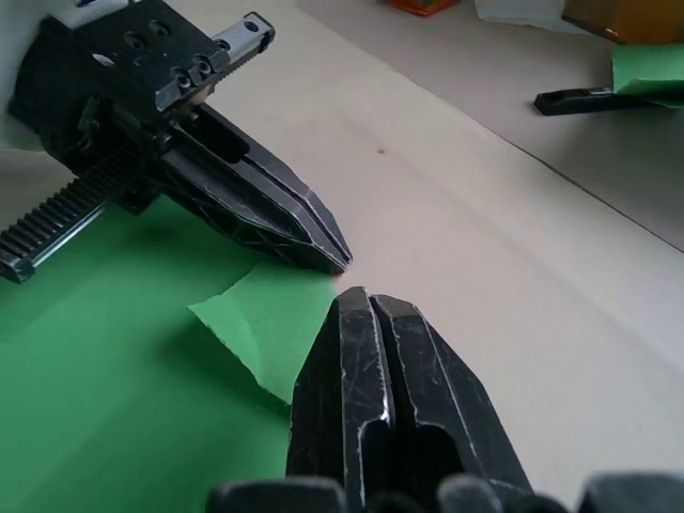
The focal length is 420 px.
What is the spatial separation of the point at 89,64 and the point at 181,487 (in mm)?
110

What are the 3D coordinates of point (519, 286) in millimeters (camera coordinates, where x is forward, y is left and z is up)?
(151, -64, -12)

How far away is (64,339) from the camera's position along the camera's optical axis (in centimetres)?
12.4

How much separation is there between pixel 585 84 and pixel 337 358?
0.26 metres

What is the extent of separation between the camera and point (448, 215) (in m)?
0.17

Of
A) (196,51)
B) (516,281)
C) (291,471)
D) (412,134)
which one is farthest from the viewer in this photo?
(412,134)

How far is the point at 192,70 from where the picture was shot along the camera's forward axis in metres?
0.12

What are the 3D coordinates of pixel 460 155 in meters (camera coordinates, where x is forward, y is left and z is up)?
(0.199, -0.056, 0.047)

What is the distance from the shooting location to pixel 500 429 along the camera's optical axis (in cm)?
6.1

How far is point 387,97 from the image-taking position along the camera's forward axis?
22.6 centimetres

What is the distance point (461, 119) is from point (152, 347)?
0.593 feet

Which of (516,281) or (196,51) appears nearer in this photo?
(196,51)

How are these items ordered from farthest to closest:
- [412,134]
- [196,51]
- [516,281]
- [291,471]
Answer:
[412,134]
[516,281]
[196,51]
[291,471]

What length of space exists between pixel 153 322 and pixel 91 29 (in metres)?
0.08

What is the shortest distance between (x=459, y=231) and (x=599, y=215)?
0.210ft

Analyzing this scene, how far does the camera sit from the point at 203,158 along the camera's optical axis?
0.438 feet

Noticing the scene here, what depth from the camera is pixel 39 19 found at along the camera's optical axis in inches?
4.21

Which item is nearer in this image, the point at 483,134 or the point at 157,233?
the point at 157,233

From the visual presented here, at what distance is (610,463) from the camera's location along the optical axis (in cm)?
11.2

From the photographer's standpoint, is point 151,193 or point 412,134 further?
point 412,134

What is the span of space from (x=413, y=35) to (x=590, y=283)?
0.20 metres

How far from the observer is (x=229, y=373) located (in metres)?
0.12

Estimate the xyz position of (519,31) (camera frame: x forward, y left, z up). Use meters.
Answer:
(0.289, -0.123, 0.155)
